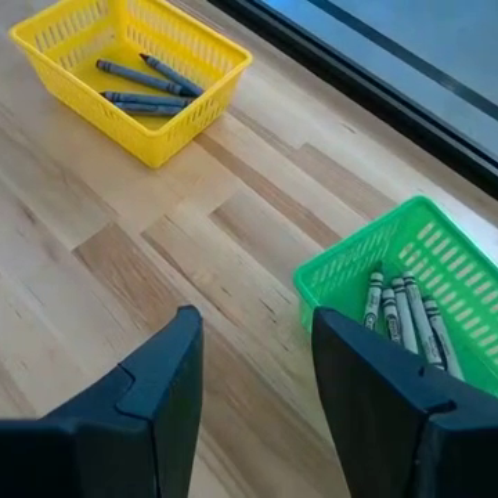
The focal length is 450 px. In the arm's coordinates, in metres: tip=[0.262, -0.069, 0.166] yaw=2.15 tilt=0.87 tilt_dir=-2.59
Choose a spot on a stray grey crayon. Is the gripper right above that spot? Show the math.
Stray grey crayon: pixel (417, 309)
Where the gripper would land: (228, 428)
Error right in the picture ~ 0.127 m
Error up in the picture ~ 0.076 m
Picture right, in the arm's axes = (cos(yaw), sin(yaw)) = (cos(2.15), sin(2.15)) = (-0.547, 0.837)
Picture up, in the arm's axes = (-sin(yaw), cos(yaw)) = (-0.837, -0.547)
Move = error right * picture right + error up * picture up = 0.127 * (-0.547, 0.837) + 0.076 * (-0.837, -0.547) = (-0.133, 0.065) m
Target = tip + move = (0.262, -0.069) + (-0.133, 0.065) = (0.129, -0.004) m
Length of the move = sqrt((-0.133)**2 + 0.065**2) = 0.148 m
Lined up (within 0.02 m)? 0.148 >= 0.02, so no
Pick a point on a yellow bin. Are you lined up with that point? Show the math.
Yellow bin: pixel (79, 32)
Where the gripper would land: (228, 428)
Error right in the picture ~ -0.125 m
Error up in the picture ~ 0.304 m
Picture right, in the arm's axes = (cos(yaw), sin(yaw)) = (cos(2.15), sin(2.15)) = (-0.547, 0.837)
Picture up, in the arm's axes = (-sin(yaw), cos(yaw)) = (-0.837, -0.547)
Move = error right * picture right + error up * picture up = -0.125 * (-0.547, 0.837) + 0.304 * (-0.837, -0.547) = (-0.186, -0.271) m
Target = tip + move = (0.262, -0.069) + (-0.186, -0.271) = (0.076, -0.340) m
Length of the move = sqrt((-0.186)**2 + (-0.271)**2) = 0.329 m
Lined up (within 0.02 m)? 0.329 >= 0.02, so no
